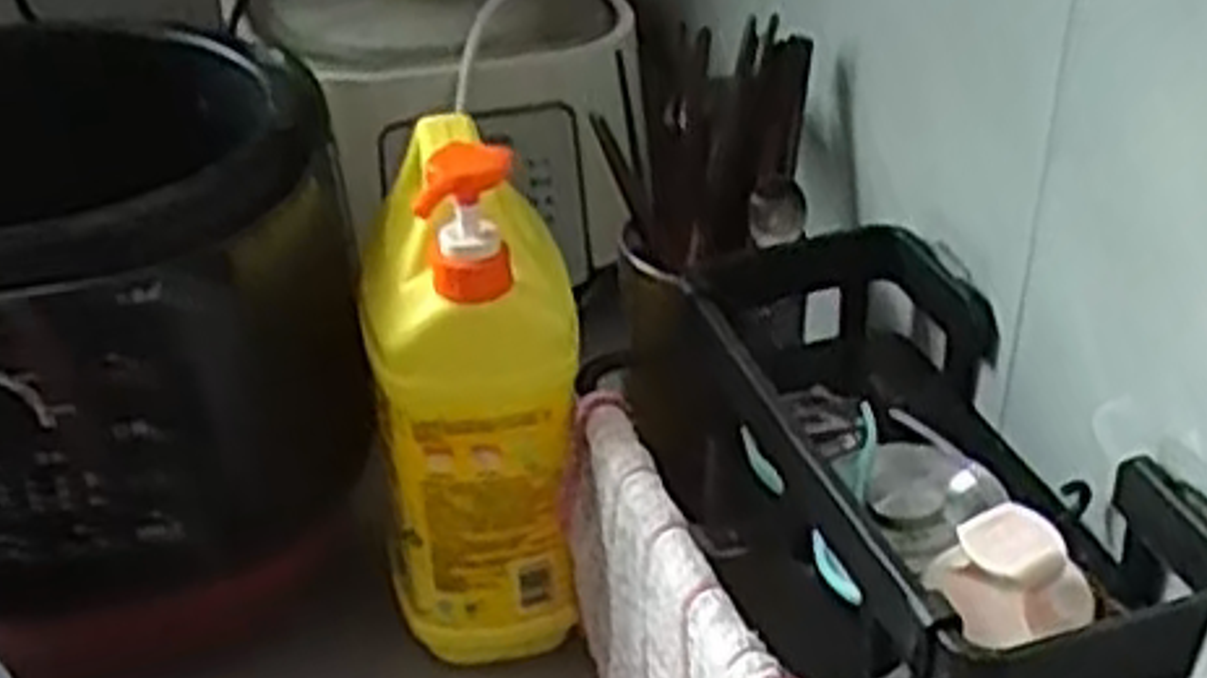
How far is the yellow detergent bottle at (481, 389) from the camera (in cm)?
69.0
